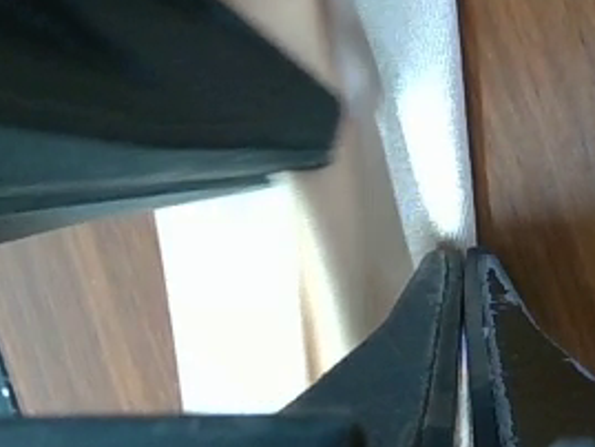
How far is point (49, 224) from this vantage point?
0.395 ft

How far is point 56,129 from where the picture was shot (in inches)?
3.94

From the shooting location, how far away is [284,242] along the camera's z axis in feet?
0.603

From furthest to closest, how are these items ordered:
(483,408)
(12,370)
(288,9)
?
1. (12,370)
2. (288,9)
3. (483,408)

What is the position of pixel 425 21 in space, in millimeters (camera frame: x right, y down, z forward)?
(21, -34, 143)

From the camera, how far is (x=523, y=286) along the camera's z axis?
145 millimetres

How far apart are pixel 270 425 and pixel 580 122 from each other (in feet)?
0.341

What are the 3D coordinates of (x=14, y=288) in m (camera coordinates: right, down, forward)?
(-0.094, 0.022, 0.323)

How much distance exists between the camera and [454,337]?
0.108m

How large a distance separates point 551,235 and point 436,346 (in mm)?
45

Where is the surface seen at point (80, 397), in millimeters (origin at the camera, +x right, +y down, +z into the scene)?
(-68, 55, 303)

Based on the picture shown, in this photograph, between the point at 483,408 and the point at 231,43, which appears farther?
the point at 231,43

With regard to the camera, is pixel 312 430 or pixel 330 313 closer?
pixel 312 430

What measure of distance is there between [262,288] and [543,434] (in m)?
0.126

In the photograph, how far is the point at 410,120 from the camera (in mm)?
151

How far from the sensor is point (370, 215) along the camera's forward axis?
163mm

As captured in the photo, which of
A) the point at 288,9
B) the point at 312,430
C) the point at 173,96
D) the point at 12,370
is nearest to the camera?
the point at 312,430

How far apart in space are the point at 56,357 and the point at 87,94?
0.714ft

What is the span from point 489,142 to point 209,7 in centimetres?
4.9

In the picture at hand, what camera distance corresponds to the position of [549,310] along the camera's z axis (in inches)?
5.56

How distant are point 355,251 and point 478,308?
0.055 meters

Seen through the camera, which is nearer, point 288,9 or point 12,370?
point 288,9

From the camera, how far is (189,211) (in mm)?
212
